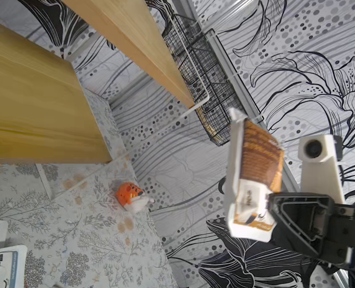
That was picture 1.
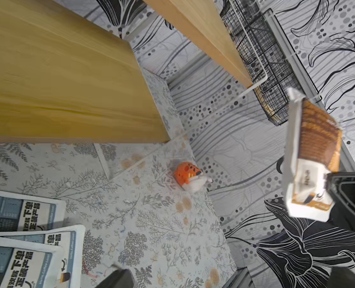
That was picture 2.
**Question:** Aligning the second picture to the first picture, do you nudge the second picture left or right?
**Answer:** left

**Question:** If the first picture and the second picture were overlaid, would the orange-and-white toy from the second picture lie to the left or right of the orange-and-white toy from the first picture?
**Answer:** right

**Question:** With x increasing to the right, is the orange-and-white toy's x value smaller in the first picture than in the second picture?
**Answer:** yes

